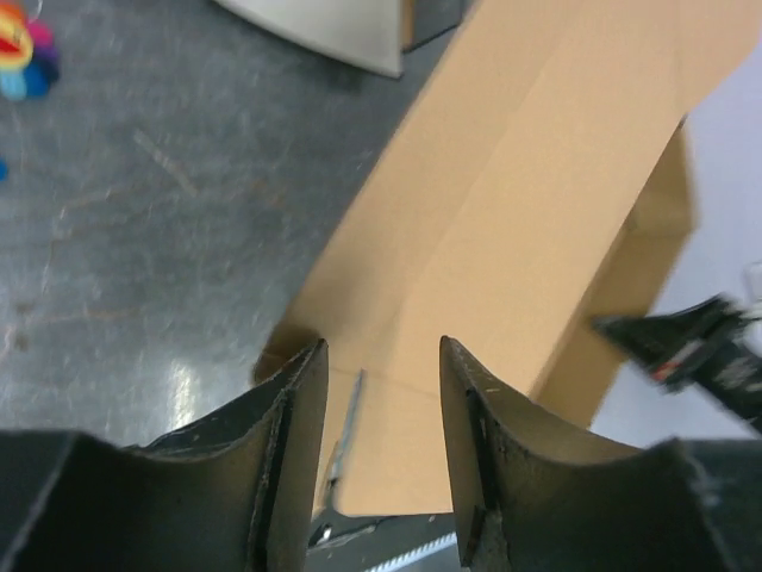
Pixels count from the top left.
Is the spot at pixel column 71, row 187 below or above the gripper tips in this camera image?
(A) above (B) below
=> A
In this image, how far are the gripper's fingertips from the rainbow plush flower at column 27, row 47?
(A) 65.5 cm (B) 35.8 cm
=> B
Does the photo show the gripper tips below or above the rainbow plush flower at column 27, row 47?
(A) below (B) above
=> A
